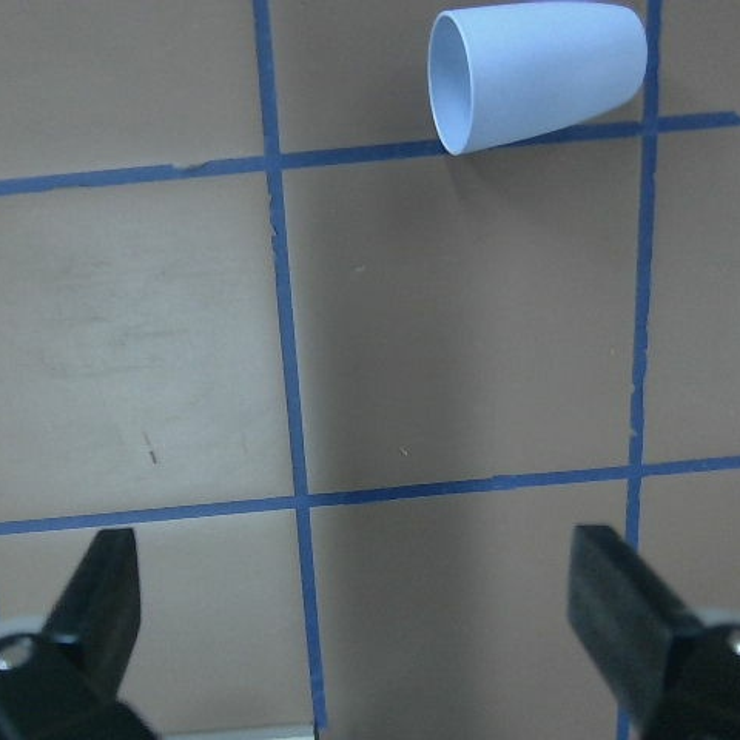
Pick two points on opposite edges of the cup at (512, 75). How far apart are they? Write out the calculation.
Real size ≈ 12.3 cm
Endpoints: (428, 84), (646, 62)
Size in pixels = √((646 - 428)² + (84 - 62)²) = 219 px
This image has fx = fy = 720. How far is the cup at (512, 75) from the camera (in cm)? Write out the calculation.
Depth = focal length × real size / size in pixels = 720 × 12.3 / 219 = 40.4 cm
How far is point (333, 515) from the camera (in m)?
0.521
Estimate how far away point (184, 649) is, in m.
0.548
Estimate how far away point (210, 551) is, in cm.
52.7
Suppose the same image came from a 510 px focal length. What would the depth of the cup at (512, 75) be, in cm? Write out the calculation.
Depth = focal length × real size / size in pixels = 510 × 12.3 / 219 = 28.6 cm
